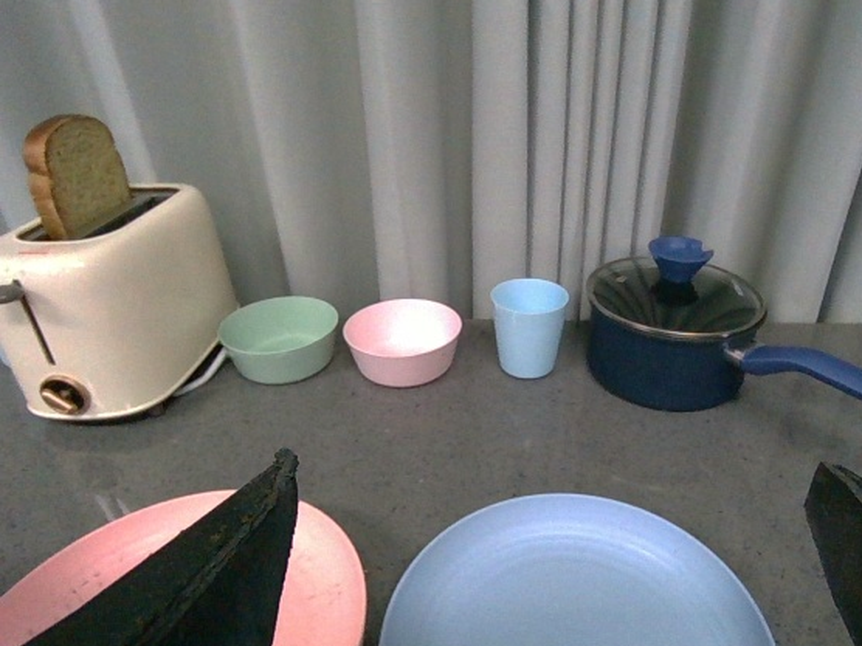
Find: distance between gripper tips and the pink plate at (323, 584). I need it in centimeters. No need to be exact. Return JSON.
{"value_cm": 33}
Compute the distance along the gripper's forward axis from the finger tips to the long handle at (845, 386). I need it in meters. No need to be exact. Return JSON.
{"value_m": 0.30}
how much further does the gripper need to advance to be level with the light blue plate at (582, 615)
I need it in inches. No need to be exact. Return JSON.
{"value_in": 7}
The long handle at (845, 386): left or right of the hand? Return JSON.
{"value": "right"}
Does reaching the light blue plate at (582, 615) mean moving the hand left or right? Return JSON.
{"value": "right"}
